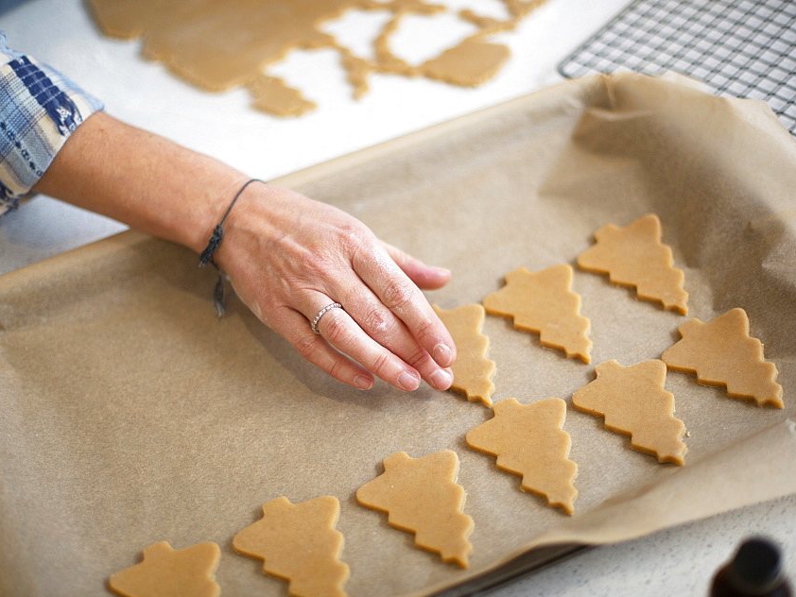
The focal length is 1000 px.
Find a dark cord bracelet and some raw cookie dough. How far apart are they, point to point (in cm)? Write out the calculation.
Dark cord bracelet: pixel (214, 247), depth ≈ 66.4 cm
Raw cookie dough: pixel (726, 358), depth ≈ 61.2 cm
Offset across the image ≈ 32.8 cm
Depth offset = 66.4 − 61.2 = 5.2 cm
Total distance = √(offset across the image² + depth offset²) = √(32.8² + 5.2²) = 33.2 cm
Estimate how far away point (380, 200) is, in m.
0.727
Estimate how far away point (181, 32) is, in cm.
88.9
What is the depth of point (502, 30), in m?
0.876
